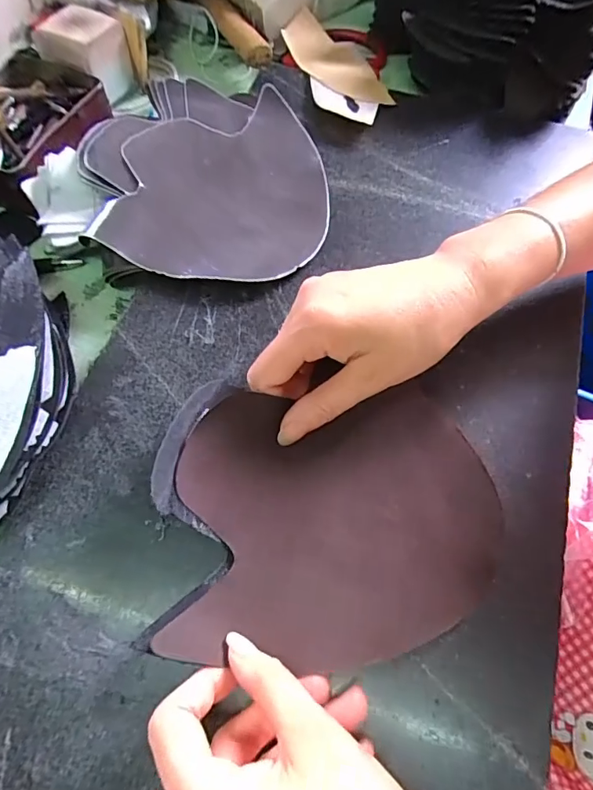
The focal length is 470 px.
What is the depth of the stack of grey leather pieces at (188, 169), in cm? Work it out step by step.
Edge pixels: (83, 177), (327, 178)
Actual size ~ 18.4 cm
Size in the image = sqrt((327 - 83)**2 + (178 - 177)**2) = 244 px
Depth = focal length * actual size / size in the image = 470 * 18.4 / 244 = 35.4 cm
